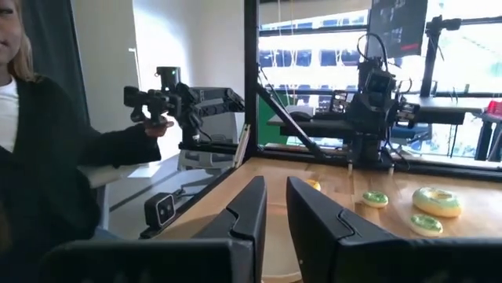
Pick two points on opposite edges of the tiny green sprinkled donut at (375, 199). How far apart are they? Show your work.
Actual span ≈ 4.8 cm
Edge pixels: (363, 199), (387, 199)
Span in the image = 387 - 363 = 24 px
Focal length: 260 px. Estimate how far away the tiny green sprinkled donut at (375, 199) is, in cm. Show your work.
Depth = focal length * actual span / span in the image = 260 * 4.8 / 24 = 52.0 cm
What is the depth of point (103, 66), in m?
2.589
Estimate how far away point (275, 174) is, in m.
0.697
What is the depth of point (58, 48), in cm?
179.2
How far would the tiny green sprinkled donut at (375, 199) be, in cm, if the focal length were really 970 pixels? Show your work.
Depth = focal length * actual span / span in the image = 970 * 4.8 / 24 = 194.0 cm
